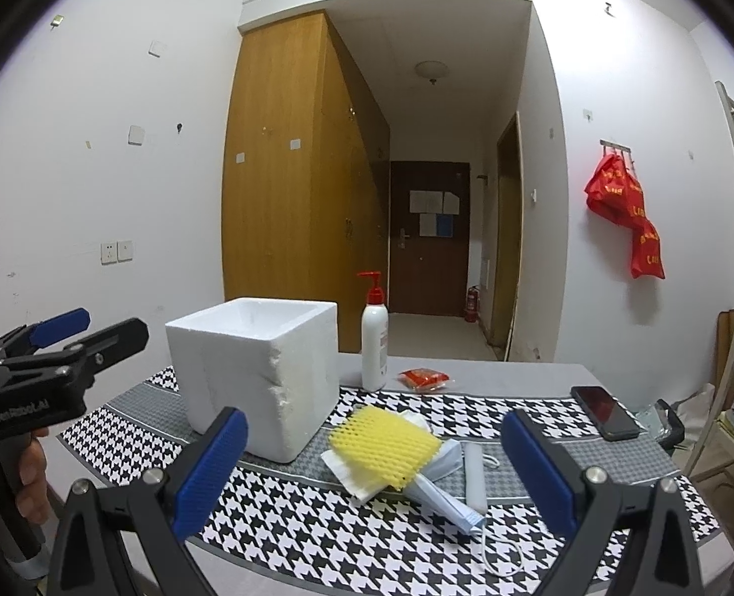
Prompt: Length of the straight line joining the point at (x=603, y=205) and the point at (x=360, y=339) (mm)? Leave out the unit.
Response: 2178

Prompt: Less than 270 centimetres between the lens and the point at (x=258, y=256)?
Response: yes

